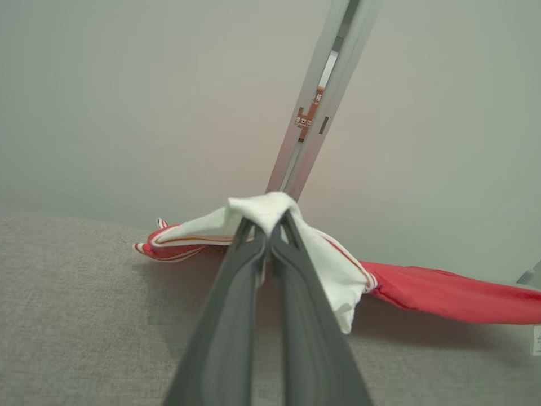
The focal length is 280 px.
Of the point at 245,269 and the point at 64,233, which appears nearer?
the point at 245,269

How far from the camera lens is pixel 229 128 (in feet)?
1.718

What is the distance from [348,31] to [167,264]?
49.1 cm

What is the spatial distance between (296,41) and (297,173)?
253mm

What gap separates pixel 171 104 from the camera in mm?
481

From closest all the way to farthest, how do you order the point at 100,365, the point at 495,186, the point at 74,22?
the point at 100,365 → the point at 74,22 → the point at 495,186

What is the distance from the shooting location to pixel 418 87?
1.798ft

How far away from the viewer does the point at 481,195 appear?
2.394ft

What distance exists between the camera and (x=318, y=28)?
468 millimetres

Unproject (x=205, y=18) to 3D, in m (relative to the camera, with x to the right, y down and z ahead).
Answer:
(-0.105, -0.301, 0.427)

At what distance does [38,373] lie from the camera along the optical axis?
13.9 centimetres

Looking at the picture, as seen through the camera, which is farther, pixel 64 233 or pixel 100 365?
pixel 64 233

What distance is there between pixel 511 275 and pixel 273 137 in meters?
0.981

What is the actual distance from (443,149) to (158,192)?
640mm

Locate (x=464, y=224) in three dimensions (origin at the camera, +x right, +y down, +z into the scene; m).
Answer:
(0.536, 0.060, 0.771)

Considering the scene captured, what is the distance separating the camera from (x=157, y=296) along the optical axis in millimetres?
209

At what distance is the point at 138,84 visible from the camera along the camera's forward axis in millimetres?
455
